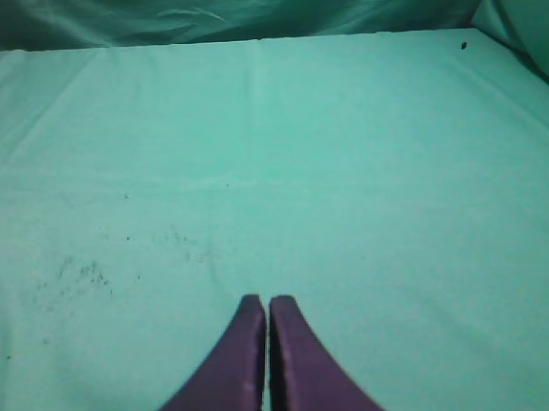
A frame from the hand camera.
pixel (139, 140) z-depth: 461mm
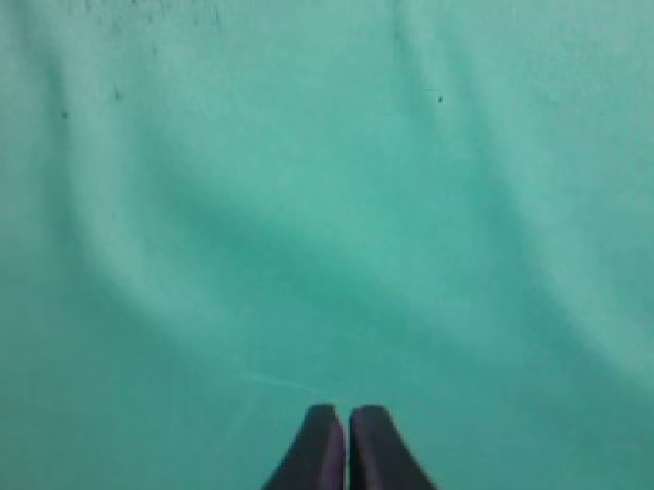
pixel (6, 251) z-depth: 252mm
